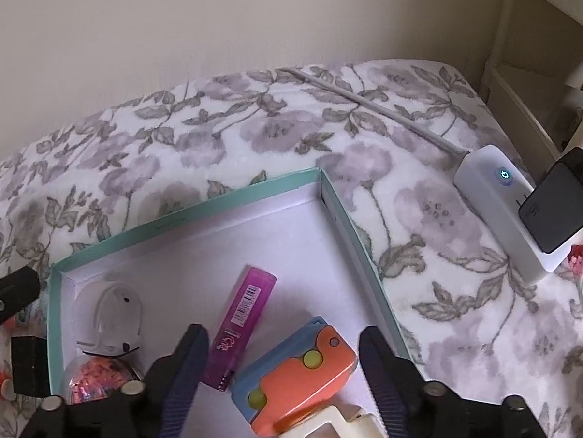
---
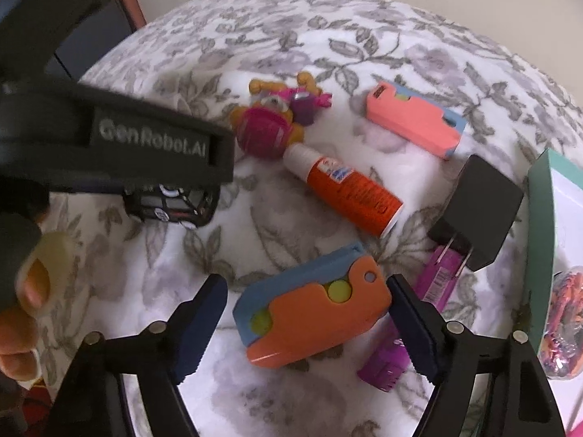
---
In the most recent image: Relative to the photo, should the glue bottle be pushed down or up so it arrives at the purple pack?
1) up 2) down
2
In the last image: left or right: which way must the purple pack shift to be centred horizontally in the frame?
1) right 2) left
2
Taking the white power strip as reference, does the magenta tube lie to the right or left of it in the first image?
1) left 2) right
1
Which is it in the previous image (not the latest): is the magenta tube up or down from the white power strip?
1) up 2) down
2
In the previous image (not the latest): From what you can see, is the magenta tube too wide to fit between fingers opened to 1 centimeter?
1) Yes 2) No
1
